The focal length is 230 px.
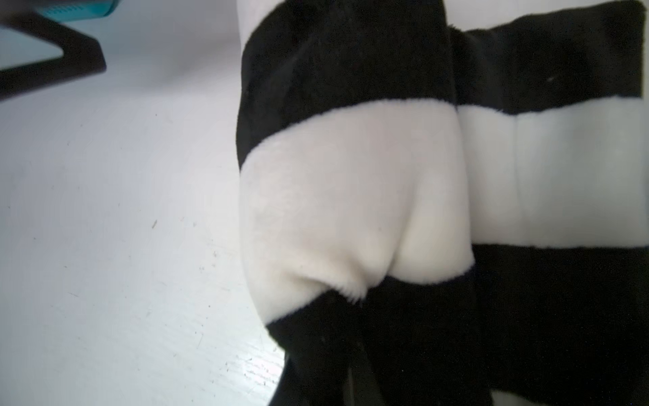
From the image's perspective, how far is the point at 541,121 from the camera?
0.13m

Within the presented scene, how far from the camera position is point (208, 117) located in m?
0.20

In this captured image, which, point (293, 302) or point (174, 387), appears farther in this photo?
point (174, 387)

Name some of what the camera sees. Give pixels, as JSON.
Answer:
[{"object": "pillowcase", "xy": [351, 193]}]

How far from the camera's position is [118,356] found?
18.7 centimetres

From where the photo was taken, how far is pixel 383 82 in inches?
3.72

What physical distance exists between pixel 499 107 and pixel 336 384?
0.16 m

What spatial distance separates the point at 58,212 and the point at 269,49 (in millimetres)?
297

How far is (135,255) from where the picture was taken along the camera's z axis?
0.657 feet

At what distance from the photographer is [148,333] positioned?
183mm

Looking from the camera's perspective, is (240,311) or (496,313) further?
(240,311)

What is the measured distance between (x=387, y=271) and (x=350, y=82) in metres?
0.08

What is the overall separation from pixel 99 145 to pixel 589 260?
398 mm

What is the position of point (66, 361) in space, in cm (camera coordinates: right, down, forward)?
(-23.0, 13.3, 20.2)

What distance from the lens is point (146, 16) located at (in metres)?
0.26

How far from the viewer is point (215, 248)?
0.18 meters

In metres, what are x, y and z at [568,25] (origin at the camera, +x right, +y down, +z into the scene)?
(0.145, -0.098, 0.135)

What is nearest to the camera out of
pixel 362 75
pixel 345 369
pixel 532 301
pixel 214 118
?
pixel 345 369
